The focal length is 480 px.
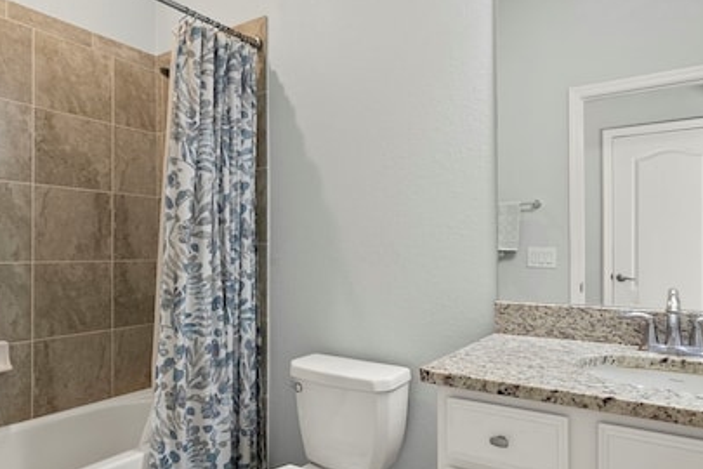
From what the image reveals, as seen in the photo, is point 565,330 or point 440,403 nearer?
point 440,403

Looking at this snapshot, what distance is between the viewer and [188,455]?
179 centimetres

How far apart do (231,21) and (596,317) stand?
6.44 feet

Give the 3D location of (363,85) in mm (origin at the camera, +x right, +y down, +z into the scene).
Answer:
(53, -561, 1847)

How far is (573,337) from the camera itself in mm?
1383

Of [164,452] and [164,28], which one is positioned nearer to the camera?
[164,452]

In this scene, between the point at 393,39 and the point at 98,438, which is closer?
the point at 393,39

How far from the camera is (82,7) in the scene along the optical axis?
2322mm

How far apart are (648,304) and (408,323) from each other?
0.76 m

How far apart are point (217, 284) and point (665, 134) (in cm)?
156

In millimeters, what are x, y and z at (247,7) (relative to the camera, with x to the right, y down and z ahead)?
(-456, -1008, 2215)

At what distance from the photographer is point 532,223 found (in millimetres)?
1486

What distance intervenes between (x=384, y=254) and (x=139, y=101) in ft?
5.27

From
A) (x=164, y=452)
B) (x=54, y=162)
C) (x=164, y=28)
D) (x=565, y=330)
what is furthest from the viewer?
(x=164, y=28)

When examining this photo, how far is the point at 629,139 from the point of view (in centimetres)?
135

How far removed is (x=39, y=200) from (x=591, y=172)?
7.07ft

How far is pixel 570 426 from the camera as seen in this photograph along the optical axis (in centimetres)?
93

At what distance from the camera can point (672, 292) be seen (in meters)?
1.26

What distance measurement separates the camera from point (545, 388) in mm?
936

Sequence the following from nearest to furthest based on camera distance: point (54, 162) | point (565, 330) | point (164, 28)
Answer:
point (565, 330) → point (54, 162) → point (164, 28)

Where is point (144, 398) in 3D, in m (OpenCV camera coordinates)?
(-0.97, 0.78, 2.33)

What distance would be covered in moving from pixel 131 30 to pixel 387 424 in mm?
2262

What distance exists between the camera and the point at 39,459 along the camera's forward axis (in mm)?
2012
